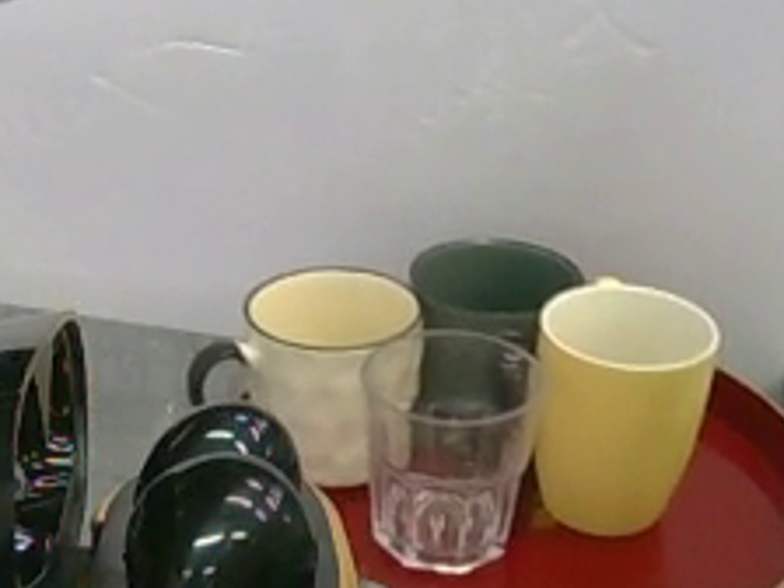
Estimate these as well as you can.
Q: How far does the yellow ceramic cup at (628,351) extend at its longest? Tell me briefly.
A: About 0.119 m.
Q: Grasp planning: width of the yellow ceramic cup at (628,351)? Tell me briefly.
A: roughly 0.072 m
Q: What's the range from the camera to the yellow ceramic cup at (628,351)? Tell me briefly.
A: That's 0.645 m.
